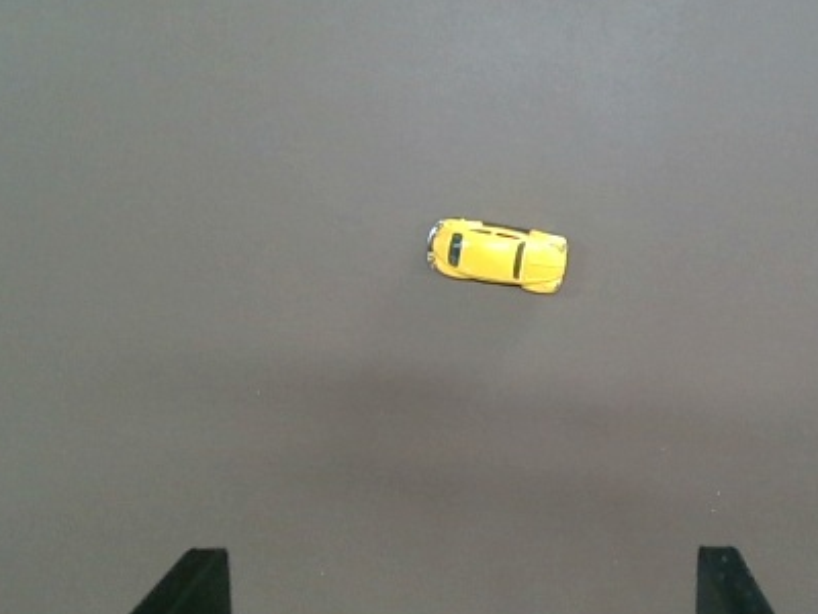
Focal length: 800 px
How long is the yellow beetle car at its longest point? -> ~110 millimeters
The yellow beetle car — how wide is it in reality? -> ~43 millimeters
